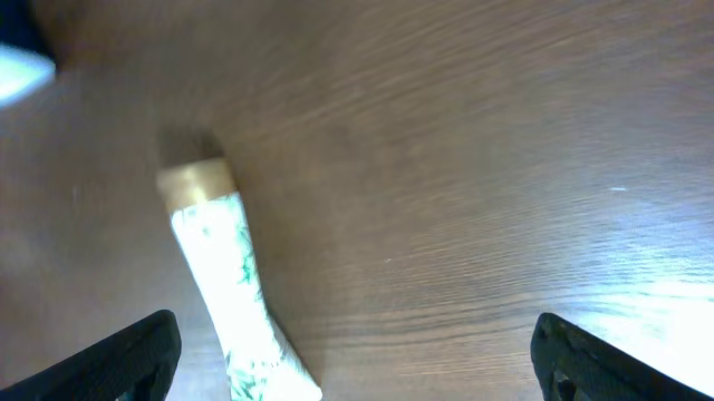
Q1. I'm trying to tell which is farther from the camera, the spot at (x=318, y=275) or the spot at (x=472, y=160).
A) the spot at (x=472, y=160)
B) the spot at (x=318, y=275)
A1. B)

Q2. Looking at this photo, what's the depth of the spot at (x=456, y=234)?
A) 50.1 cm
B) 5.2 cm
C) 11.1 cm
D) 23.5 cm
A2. D)

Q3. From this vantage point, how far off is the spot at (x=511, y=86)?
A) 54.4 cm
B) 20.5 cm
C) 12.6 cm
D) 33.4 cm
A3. B)

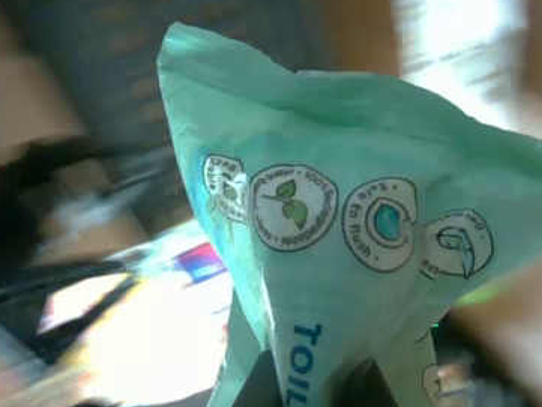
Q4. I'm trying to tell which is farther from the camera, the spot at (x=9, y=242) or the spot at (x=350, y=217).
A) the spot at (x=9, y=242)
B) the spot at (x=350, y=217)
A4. A)

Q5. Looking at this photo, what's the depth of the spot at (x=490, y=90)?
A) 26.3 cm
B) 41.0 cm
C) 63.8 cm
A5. A)

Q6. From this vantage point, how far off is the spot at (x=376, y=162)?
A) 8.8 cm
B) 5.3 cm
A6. A)

